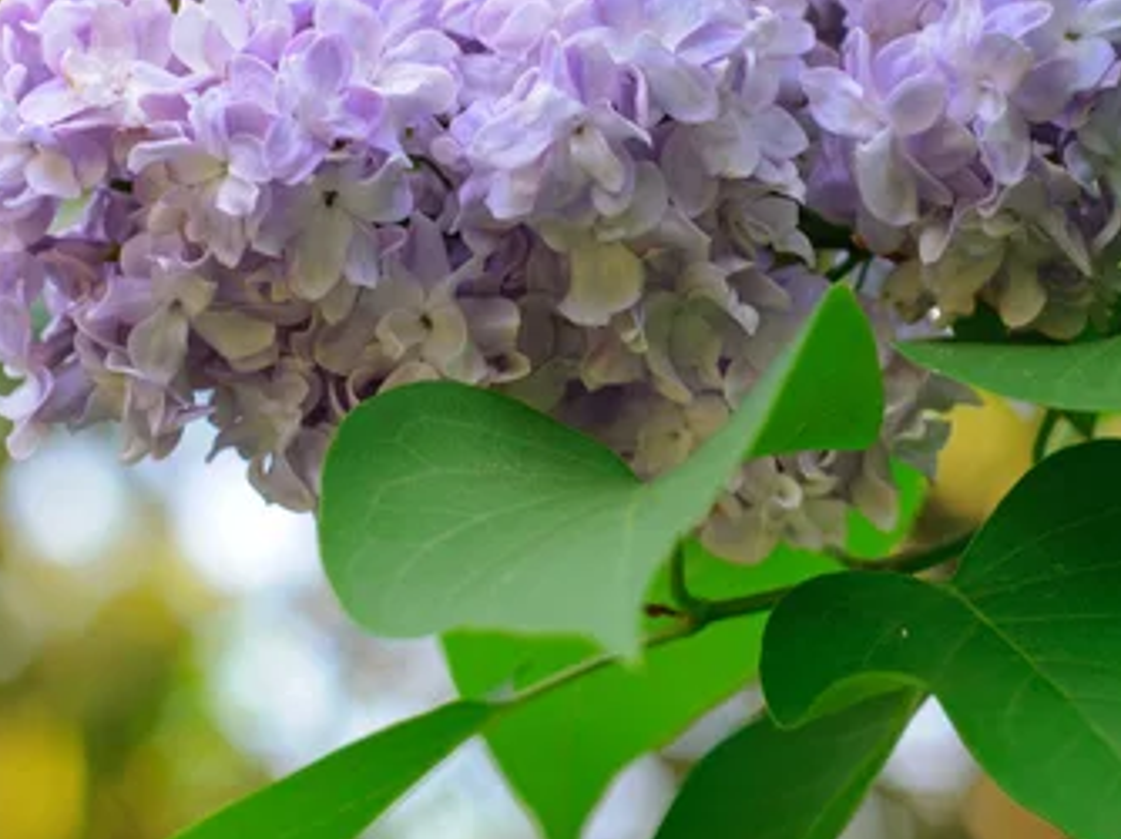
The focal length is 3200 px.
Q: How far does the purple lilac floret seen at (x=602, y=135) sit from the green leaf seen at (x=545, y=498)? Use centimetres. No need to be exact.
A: 5 centimetres
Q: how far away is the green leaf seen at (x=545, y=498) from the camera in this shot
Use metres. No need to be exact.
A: 0.38 metres
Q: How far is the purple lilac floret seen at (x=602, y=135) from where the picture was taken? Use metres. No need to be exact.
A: 0.39 metres
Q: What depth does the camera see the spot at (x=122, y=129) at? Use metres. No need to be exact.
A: 0.41 metres
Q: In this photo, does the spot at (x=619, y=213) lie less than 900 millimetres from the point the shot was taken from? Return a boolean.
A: true
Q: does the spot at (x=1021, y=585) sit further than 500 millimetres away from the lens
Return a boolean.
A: false
